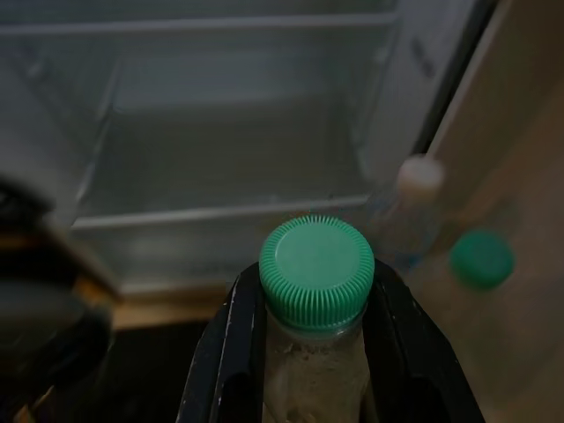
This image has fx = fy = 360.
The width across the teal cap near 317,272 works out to 2.7 centimeters.
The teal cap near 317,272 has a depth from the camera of 8.4 centimeters.
